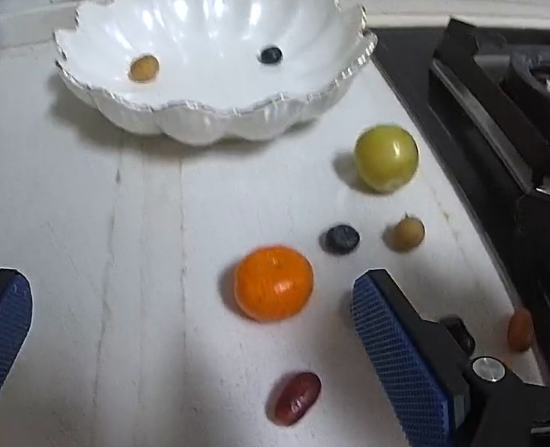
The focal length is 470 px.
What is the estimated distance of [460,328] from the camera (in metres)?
0.24

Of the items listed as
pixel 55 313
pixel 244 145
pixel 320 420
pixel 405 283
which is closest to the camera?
pixel 320 420

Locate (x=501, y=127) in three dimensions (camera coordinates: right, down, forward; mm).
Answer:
(191, -71, 351)

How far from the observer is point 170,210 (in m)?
0.32

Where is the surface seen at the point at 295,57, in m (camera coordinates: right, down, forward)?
(0.024, -0.164, 0.446)

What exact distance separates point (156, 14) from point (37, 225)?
0.902 feet

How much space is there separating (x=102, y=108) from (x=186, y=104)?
0.240 feet

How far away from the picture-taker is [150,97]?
39.8 cm

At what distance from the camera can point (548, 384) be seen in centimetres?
23.8

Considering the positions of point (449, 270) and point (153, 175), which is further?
point (153, 175)

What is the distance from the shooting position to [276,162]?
1.179 feet

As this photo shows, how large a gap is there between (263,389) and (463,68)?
328 mm

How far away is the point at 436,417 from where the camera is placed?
0.08m

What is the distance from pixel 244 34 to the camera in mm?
476

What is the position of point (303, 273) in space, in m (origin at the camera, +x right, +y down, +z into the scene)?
(0.016, 0.028, 0.257)

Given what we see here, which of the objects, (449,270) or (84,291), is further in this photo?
(449,270)

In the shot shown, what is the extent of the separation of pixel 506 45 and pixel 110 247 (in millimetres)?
421

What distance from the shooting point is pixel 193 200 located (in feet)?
1.08

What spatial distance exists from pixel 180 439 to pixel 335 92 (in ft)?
0.83

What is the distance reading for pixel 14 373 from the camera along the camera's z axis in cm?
23.0

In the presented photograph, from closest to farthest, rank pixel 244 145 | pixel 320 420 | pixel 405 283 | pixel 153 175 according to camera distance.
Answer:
pixel 320 420 < pixel 405 283 < pixel 153 175 < pixel 244 145

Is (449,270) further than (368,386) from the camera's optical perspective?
Yes

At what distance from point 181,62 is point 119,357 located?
0.31 metres
